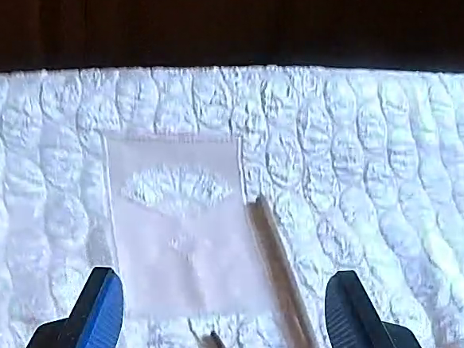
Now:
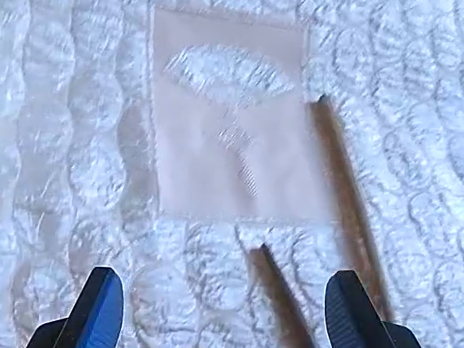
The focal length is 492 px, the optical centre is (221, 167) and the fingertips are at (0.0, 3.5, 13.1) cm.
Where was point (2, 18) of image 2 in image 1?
out of view
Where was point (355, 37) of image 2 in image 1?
[284, 138]
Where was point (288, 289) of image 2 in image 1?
out of view
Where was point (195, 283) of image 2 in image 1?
out of view
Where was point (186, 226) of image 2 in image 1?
[148, 323]
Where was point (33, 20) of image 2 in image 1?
[7, 159]
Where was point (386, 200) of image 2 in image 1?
[320, 280]
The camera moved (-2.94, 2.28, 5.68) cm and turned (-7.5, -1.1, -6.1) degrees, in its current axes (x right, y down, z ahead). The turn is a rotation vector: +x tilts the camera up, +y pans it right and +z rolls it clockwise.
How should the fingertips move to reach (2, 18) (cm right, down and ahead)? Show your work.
Match in image 1: out of view, so can't triangulate
Depth by eye ~ 25.8 cm
Right of the camera ~ -12.8 cm
Down from the camera ~ -8.7 cm
From the fingertips = (right, down, depth) - fingertips = (-12.8, -8.7, 25.8) - (0.0, 3.5, 13.1) = (-12.8, -12.2, 12.7) cm
Between the fingers? no
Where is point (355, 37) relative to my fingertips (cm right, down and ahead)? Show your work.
Match in image 1: (284, 138)
Lens distortion: too large to triangulate
Depth by eye ~ 31.6 cm
Right of the camera ~ 9.0 cm
Down from the camera ~ -8.8 cm
From the fingertips = (right, down, depth) - fingertips = (9.0, -8.8, 31.6) - (0.0, 3.5, 13.1) = (9.0, -12.3, 18.5) cm
Between the fingers? no
